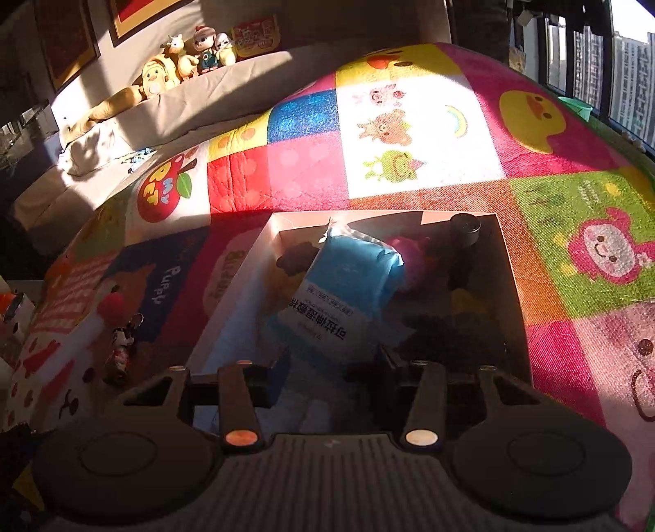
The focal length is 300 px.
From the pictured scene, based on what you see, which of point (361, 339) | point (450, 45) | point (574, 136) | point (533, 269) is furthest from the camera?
point (450, 45)

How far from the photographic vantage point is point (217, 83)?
1.177 meters

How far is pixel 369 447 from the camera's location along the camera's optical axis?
0.184 feet

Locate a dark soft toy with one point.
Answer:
(446,327)

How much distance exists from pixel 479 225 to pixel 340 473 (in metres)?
0.213

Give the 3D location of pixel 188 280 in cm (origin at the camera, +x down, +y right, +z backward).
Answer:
(0.5, -17.0, -33.4)

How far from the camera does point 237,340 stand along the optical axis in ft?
0.680

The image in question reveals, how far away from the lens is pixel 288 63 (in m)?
1.082

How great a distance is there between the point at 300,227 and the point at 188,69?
5.338ft

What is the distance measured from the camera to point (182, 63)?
121.3cm

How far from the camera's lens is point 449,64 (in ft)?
1.217

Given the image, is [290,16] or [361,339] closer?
[361,339]

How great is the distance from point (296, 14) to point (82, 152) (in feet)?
5.416

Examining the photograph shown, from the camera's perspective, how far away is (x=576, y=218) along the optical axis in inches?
10.15

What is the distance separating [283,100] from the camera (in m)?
0.412

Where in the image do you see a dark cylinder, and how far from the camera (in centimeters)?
(464,229), 20.8 centimeters

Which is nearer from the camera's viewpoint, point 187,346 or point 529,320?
point 529,320

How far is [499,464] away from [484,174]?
35.3 centimetres

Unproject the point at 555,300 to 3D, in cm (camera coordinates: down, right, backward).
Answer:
(2.2, 20.0, -22.0)

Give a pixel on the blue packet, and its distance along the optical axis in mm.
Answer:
(348, 287), 205 mm
